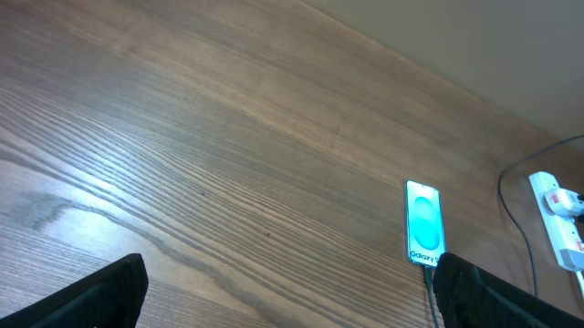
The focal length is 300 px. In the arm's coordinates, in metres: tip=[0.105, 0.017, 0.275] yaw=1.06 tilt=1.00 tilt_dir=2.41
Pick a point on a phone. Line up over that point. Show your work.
Phone: at (426, 242)
Spot straight below the gripper: (210, 310)
Error right in the picture ≈ 0.325 m
Error up in the picture ≈ 0.105 m
Picture right, in the arm's axes = (cos(yaw), sin(yaw)) = (cos(1.06), sin(1.06)) = (0.489, 0.872)
Picture up, in the arm's axes = (-sin(yaw), cos(yaw)) = (-0.872, 0.489)
Move = error right × picture right + error up × picture up = 0.325 × (0.489, 0.872) + 0.105 × (-0.872, 0.489) = (0.067, 0.335) m
Goal = tip + move = (0.105, 0.017) + (0.067, 0.335) = (0.172, 0.352) m
Length of the move = √(0.067² + 0.335²) = 0.342 m
Already lined up (within 0.02 m)? 0.342 ≥ 0.02, so no
